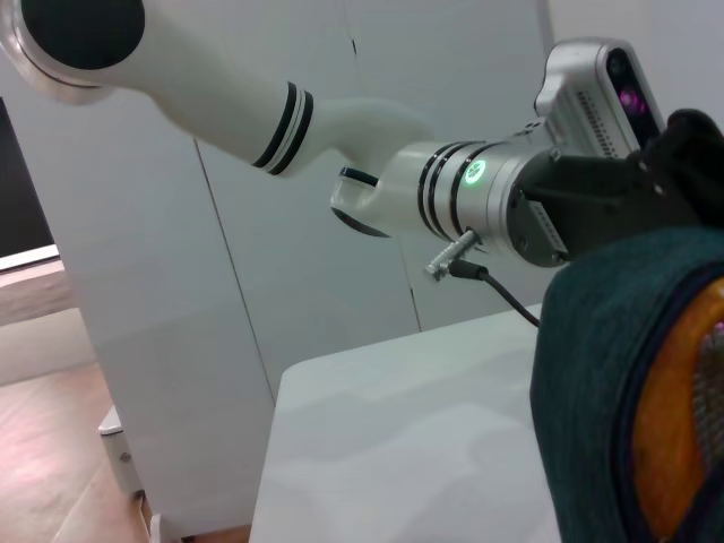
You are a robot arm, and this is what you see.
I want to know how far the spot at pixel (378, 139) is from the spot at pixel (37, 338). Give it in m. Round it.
The distance is about 3.5 metres.

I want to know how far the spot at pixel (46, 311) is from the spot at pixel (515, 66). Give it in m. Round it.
The distance is about 3.1 metres.

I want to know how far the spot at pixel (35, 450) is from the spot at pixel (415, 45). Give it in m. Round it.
The distance is about 1.9 metres.

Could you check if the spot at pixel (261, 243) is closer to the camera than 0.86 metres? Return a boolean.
False

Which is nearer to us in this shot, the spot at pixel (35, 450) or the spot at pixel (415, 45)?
The spot at pixel (415, 45) is nearer the lens.

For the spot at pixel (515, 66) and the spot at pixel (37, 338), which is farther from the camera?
It would be the spot at pixel (37, 338).

